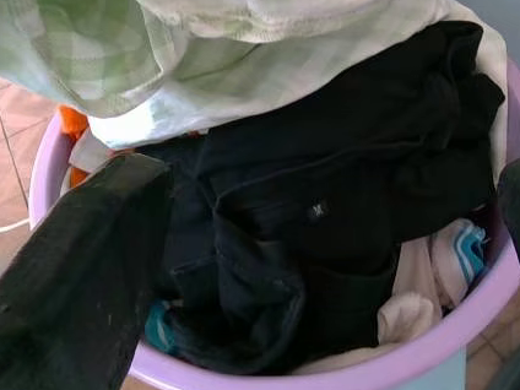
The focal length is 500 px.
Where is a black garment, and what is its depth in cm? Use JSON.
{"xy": [299, 200], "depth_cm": 26.1}
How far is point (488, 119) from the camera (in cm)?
30.9
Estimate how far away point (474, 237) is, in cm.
30.9
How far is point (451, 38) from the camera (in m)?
0.31
